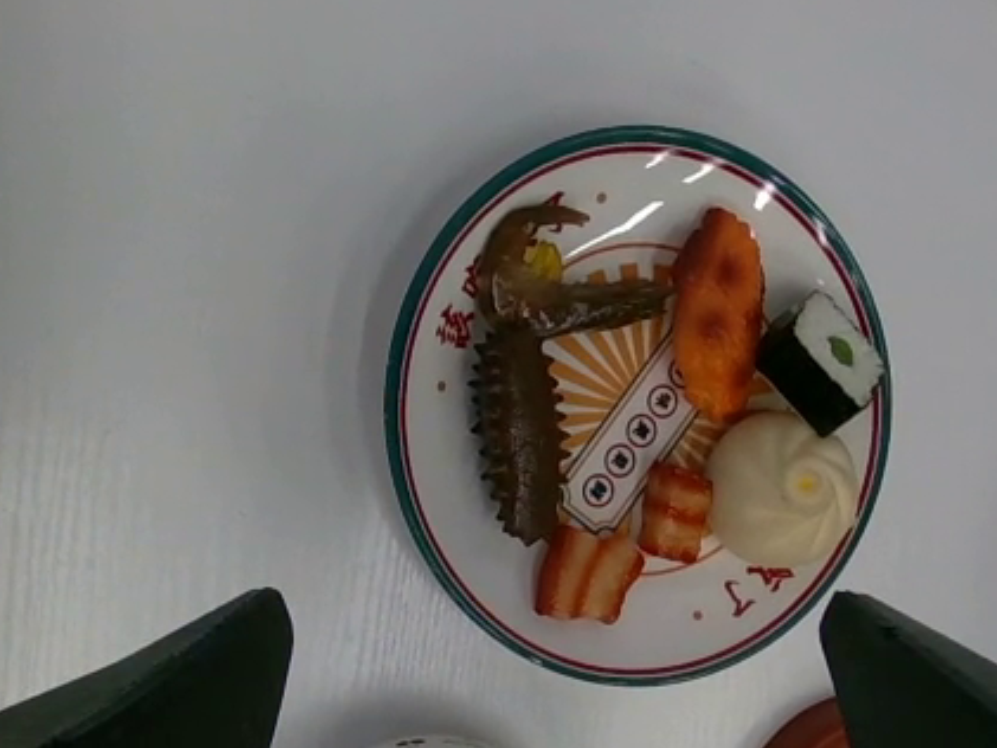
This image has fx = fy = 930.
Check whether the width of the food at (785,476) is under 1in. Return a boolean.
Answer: false
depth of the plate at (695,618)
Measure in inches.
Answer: Depth: 14.0in.
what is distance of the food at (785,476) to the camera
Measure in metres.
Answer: Maybe 0.328m.
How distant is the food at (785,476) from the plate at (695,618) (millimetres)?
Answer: It's about 67mm.
